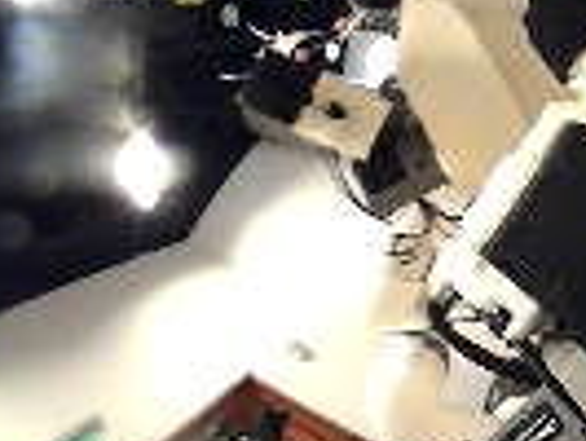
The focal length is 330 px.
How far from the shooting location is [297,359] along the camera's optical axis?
6.064 ft

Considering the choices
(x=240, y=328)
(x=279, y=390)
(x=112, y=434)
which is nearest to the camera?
(x=112, y=434)

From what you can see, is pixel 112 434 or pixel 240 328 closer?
pixel 112 434

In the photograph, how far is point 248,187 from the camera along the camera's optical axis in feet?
10.128

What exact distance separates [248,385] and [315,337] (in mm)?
521

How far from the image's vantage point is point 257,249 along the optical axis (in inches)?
103.96

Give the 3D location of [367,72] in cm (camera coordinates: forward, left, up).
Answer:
(379.4, -85.1, 180.3)

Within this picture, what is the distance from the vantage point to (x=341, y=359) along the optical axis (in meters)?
1.845

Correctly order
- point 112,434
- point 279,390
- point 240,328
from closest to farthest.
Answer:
point 112,434
point 279,390
point 240,328

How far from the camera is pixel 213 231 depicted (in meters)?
2.889

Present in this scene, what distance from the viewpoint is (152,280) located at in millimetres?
2380

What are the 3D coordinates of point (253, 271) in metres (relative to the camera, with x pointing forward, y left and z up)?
(2.529, 0.308, -0.380)

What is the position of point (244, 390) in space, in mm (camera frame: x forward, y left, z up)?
(1645, 282, -888)

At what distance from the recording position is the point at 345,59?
13.112 ft

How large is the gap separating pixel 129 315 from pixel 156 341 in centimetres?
30.7

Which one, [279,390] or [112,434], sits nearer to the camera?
[112,434]

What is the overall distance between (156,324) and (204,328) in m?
0.312

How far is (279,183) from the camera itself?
3021 mm

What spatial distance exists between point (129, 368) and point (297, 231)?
1.532m

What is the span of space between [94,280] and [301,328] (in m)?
1.559

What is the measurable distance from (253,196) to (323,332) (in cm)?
145.5

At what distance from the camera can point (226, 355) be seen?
6.044 ft
